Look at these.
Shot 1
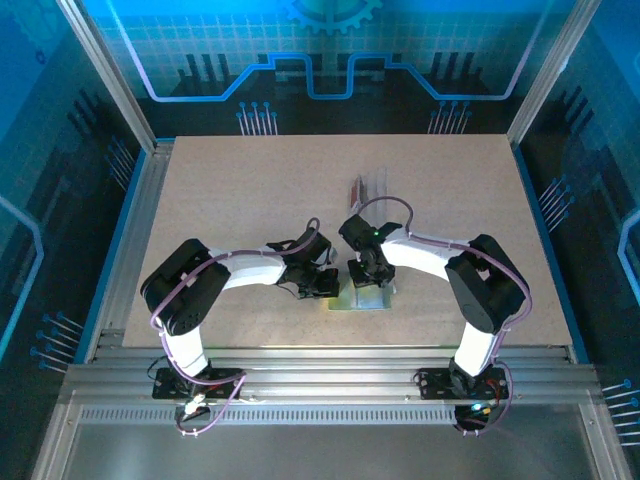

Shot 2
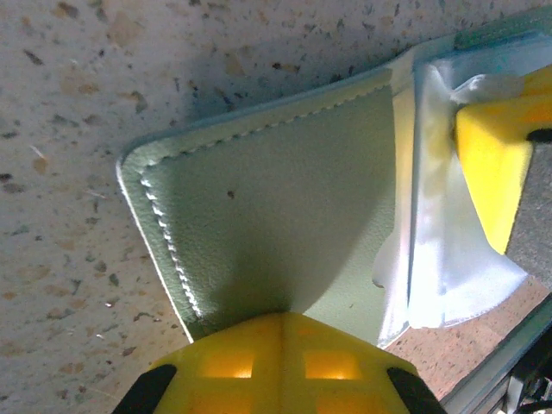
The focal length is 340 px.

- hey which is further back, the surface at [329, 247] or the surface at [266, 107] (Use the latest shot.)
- I'd go with the surface at [329, 247].
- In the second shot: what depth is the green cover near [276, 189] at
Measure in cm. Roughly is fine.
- Depth: 7 centimetres.
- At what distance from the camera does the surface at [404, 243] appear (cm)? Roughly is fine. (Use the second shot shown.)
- It's about 11 centimetres away.
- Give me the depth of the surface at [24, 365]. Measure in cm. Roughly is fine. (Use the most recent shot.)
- 6 centimetres from the camera.
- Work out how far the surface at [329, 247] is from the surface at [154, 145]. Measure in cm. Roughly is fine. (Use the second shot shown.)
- Around 5 centimetres, point to point.
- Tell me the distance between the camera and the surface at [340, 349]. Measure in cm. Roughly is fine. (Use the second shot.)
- 7 centimetres, roughly.
